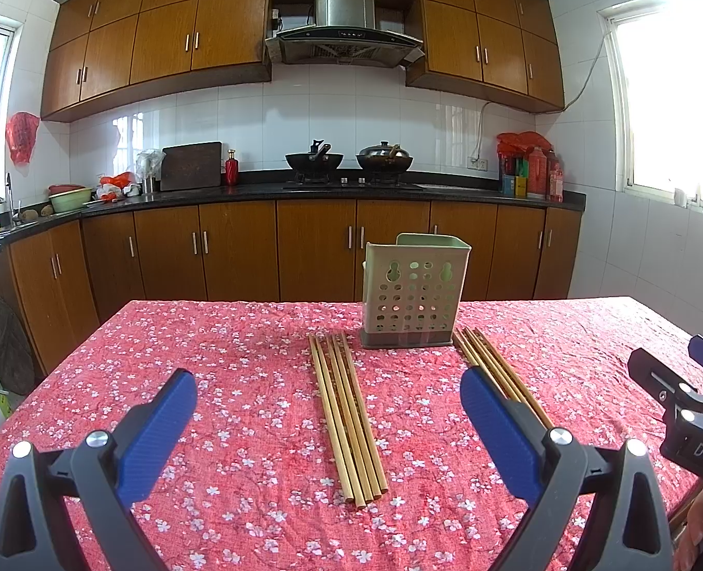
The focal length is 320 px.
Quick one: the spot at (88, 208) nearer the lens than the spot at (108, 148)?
Yes
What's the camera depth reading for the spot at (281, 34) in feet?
4.0 ft
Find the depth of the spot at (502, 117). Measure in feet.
6.5 ft
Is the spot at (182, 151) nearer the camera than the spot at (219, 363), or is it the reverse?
The spot at (219, 363)
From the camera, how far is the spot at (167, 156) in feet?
5.5 ft
